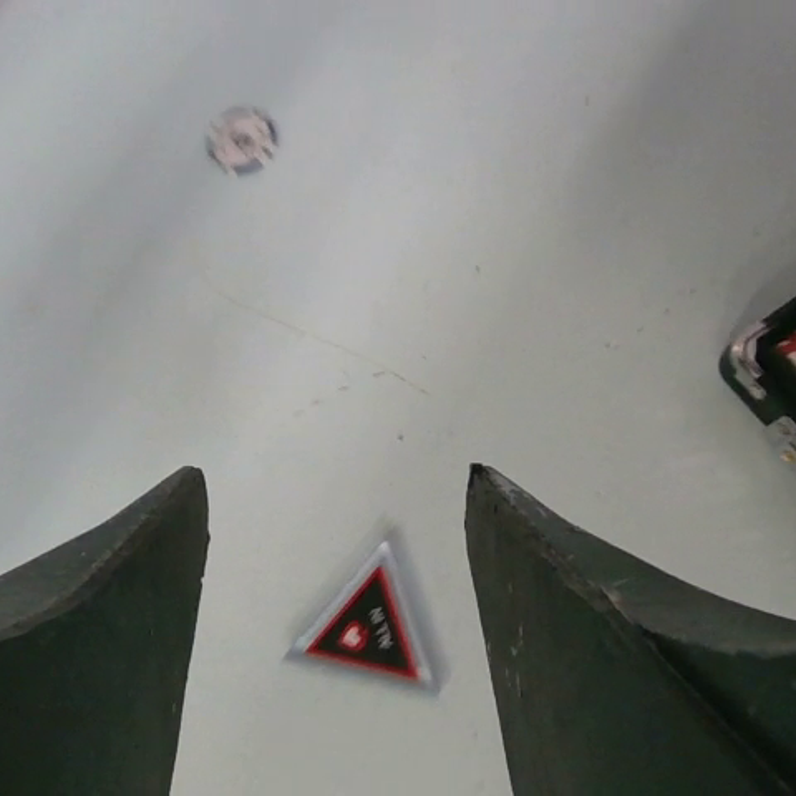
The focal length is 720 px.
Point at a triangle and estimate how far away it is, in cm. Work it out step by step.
Position in the image: (364, 634)
Edge pixels: (362, 671), (392, 550)
Span in pixels = √((392 − 362)² + (671 − 550)²) = 125 px
True span ≈ 5.5 cm
Distance from the camera = focal length × true span ÷ span in pixels = 720 × 5.5 ÷ 125 = 31.7 cm
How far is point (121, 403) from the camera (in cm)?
38.4
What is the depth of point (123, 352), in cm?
39.2
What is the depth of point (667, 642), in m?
0.06
